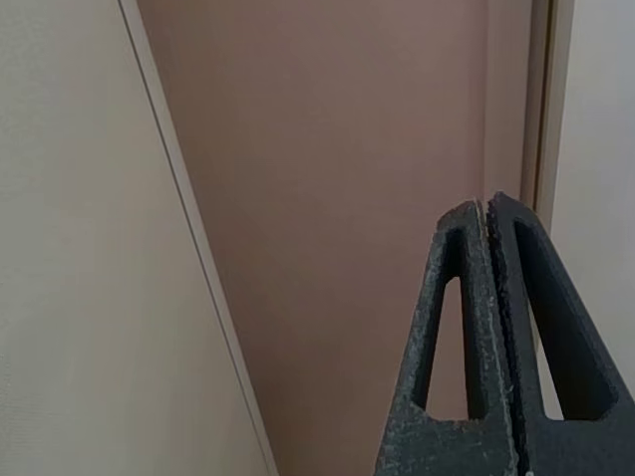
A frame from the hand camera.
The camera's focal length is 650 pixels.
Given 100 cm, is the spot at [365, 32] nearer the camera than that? yes
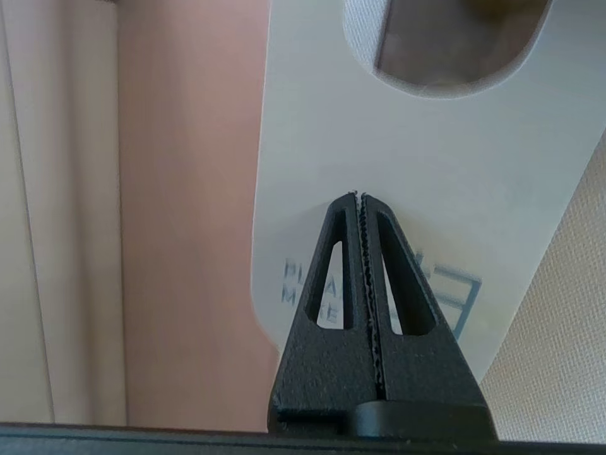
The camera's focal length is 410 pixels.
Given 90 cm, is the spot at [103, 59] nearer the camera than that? yes
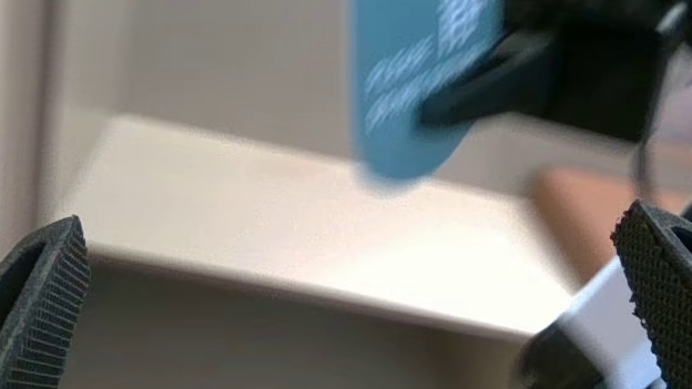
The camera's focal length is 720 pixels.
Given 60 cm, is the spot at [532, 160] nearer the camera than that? no
